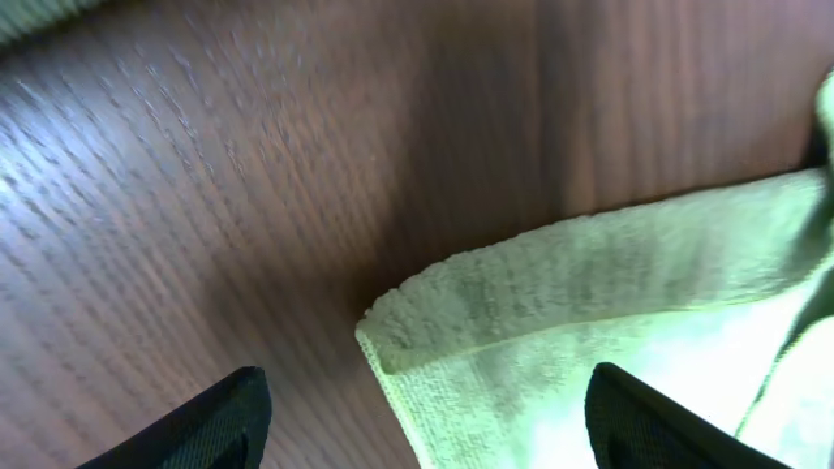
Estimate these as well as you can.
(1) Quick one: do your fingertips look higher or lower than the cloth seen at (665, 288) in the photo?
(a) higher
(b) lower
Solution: (b) lower
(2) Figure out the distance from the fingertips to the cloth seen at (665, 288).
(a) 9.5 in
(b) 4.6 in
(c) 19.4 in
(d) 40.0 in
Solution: (b) 4.6 in
